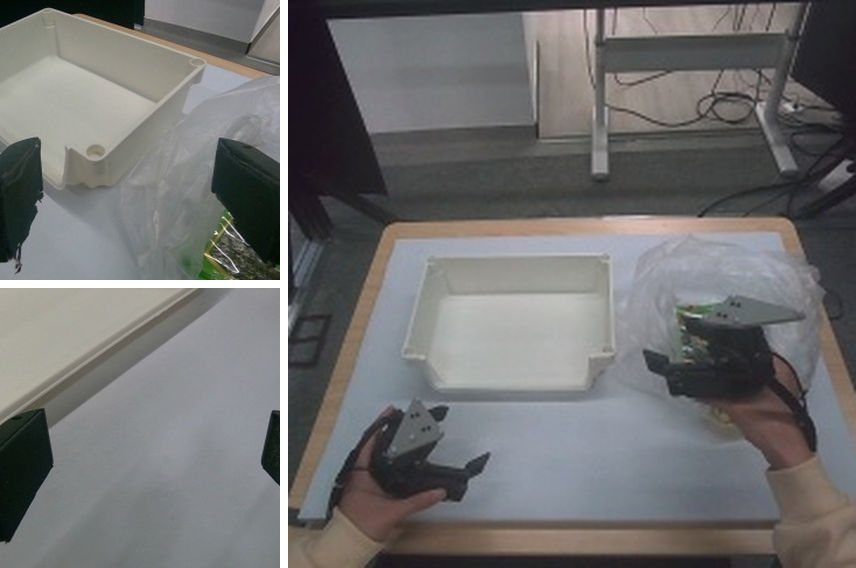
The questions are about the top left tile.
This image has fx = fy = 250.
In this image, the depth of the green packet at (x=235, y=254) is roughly 22.0 cm.
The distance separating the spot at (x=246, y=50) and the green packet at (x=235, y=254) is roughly 169.3 cm.
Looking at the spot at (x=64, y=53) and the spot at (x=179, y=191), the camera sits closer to the spot at (x=179, y=191).
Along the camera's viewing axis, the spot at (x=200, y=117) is 25.2 cm out.
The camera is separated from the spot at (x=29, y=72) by 41.8 cm.
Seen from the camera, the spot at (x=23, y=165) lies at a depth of 7.6 cm.
